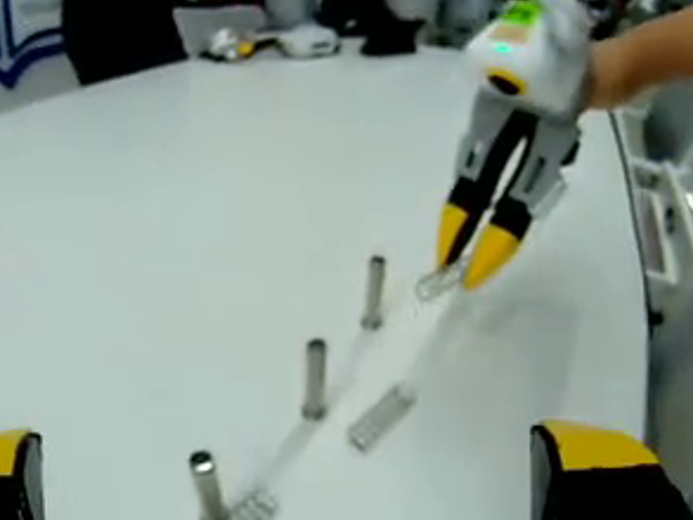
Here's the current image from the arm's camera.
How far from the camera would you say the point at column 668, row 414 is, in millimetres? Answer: 305 millimetres
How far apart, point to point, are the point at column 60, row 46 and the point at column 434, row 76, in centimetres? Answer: 188.4 centimetres
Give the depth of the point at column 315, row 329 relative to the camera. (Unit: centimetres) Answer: 37.6 centimetres
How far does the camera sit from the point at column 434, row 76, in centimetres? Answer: 118.6 centimetres
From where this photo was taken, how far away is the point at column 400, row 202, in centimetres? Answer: 56.7 centimetres
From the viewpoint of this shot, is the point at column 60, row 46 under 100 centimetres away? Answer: No
